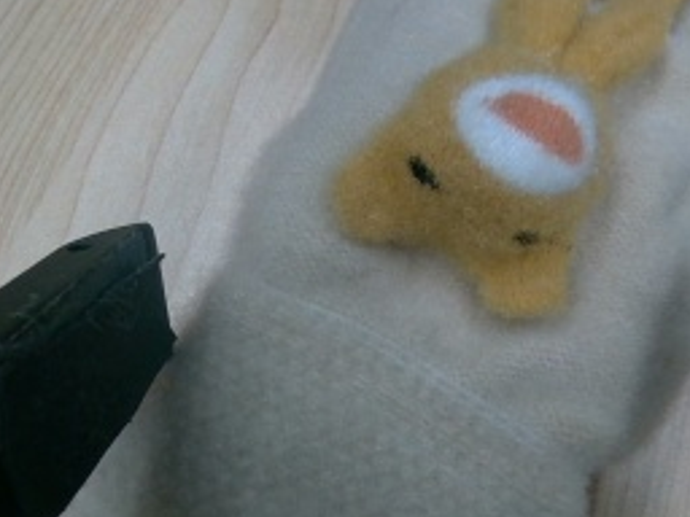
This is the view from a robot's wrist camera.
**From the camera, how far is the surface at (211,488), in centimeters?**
8.9 cm

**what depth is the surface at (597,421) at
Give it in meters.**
0.089 m

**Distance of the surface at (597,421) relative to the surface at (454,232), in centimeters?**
3.8 cm

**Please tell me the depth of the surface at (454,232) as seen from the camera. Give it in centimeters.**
9.0 cm

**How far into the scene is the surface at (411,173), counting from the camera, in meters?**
0.089 m

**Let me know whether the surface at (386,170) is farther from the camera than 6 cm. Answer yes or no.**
yes

